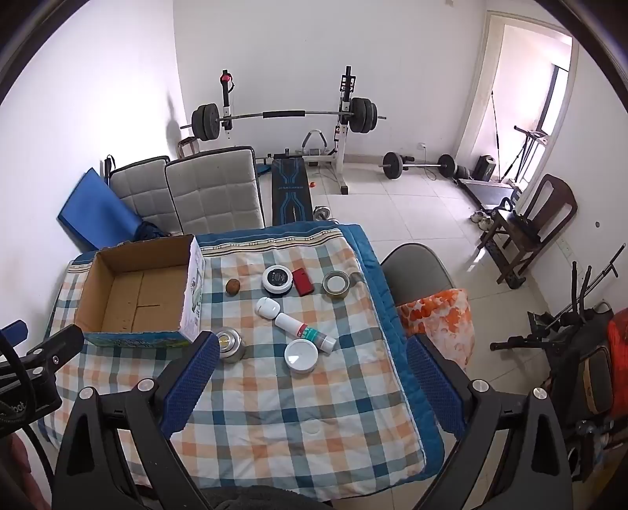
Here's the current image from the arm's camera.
What's the depth to the white tube? Report lengths in centimetres. Digits only. -> 54.9
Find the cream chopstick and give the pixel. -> cream chopstick not visible
Locate a metal tin and estimate the distance from the camera (centimetres). -> column 229, row 345, 49.8 cm
Where in the image can you see the orange patterned cushion? -> column 439, row 318
Find a walnut. Give the pixel, then the depth in centimetres. -> column 232, row 286, 62.4 cm
